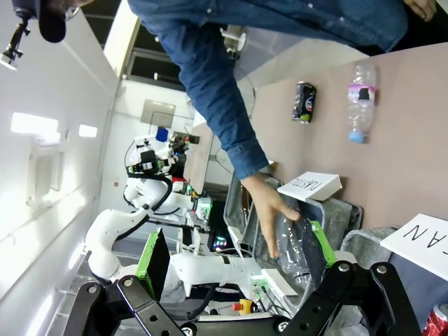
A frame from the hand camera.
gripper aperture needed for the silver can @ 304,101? 0.053 m or so.
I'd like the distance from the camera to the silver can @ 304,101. Close to 0.651 m.
